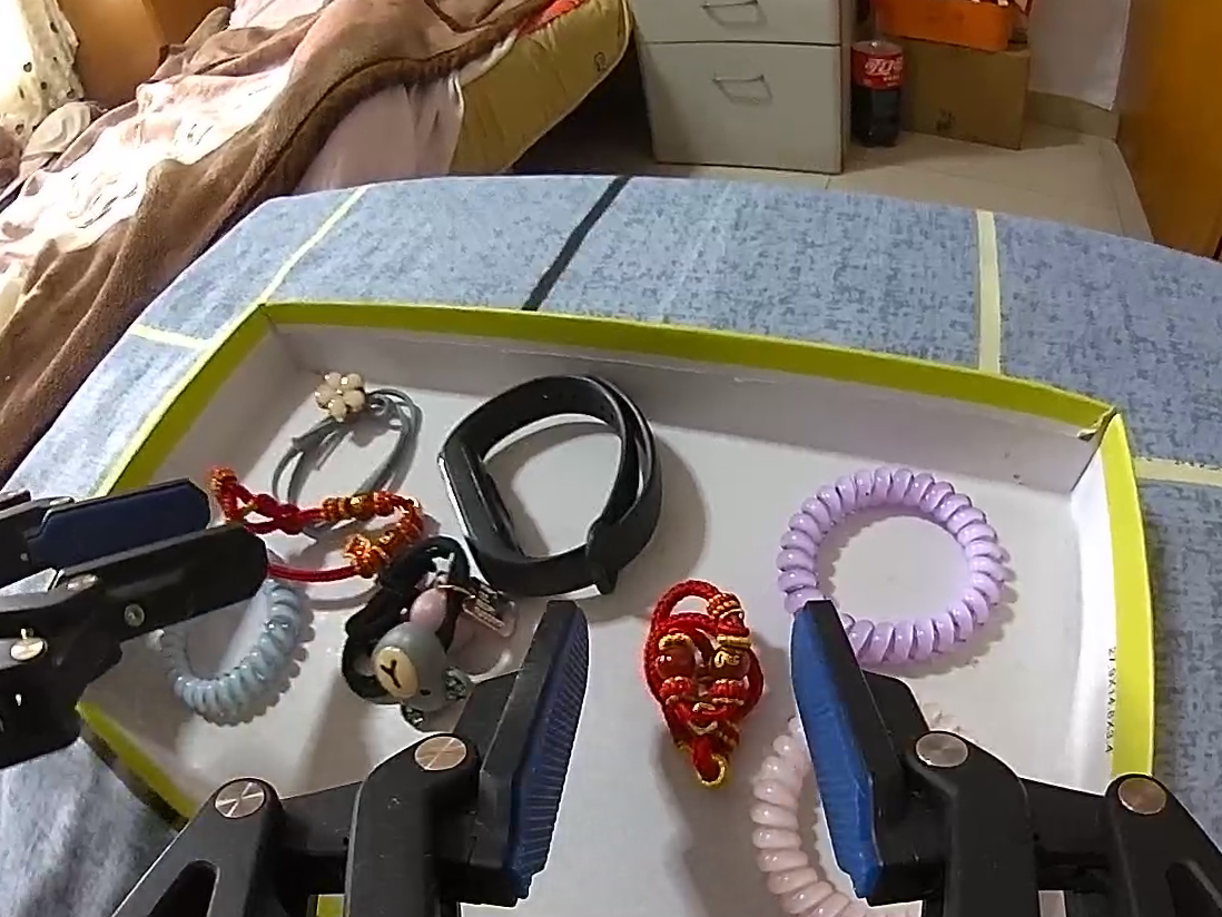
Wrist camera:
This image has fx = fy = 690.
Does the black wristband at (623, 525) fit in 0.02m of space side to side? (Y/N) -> N
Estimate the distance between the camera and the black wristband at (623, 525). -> 0.154m
